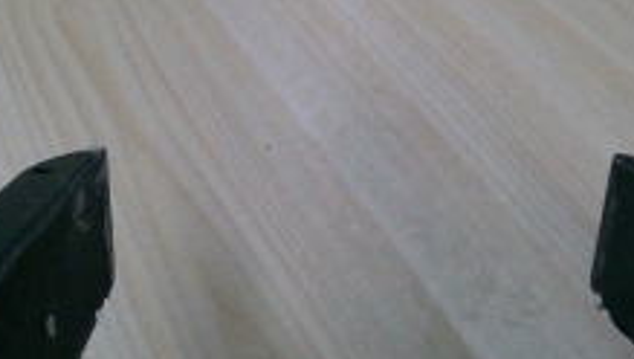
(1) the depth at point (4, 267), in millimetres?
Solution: ~65mm
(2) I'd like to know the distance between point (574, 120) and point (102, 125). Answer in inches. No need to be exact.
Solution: ~5in
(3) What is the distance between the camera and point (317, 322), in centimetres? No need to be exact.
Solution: ~14cm
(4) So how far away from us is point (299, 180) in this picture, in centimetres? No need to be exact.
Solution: ~15cm
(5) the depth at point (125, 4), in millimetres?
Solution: ~178mm
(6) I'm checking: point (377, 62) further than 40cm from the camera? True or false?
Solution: false
